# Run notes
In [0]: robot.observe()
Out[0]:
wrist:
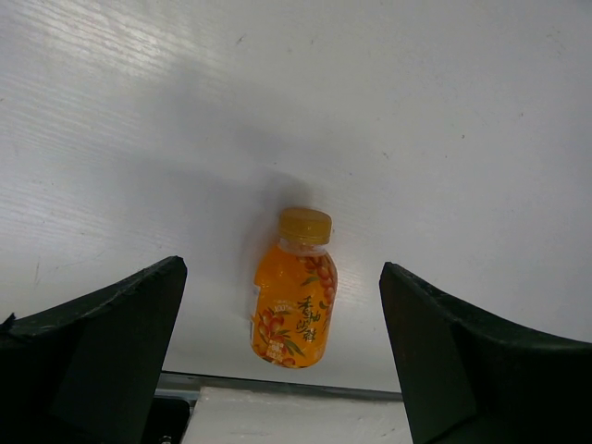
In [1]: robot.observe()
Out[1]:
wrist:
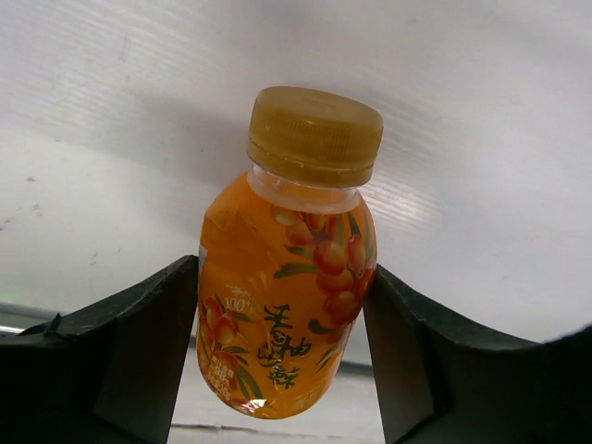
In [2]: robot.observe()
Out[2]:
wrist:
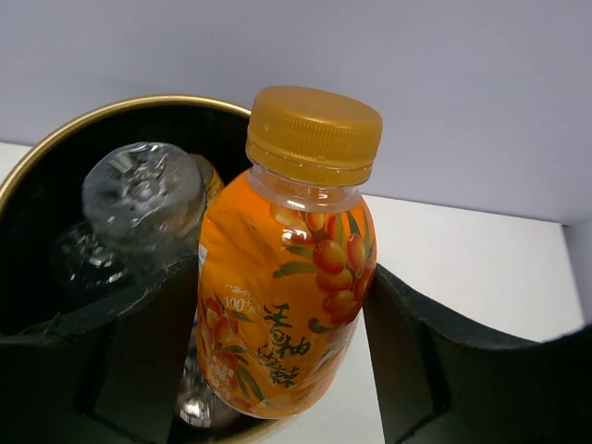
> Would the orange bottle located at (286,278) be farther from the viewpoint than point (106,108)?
No.
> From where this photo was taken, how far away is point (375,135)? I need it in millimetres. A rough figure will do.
104
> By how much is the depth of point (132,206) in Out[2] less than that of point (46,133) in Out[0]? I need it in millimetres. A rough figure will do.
52
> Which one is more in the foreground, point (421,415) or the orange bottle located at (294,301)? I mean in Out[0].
point (421,415)
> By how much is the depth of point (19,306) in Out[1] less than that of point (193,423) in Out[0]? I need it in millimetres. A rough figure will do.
129
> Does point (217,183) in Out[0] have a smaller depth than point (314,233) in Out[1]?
No.
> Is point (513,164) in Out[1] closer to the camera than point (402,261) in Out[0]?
Yes.
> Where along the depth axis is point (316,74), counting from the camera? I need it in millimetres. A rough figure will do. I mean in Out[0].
260
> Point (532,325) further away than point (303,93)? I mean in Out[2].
Yes.
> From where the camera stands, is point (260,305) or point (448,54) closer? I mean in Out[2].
point (260,305)
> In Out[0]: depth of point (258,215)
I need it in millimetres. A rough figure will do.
286
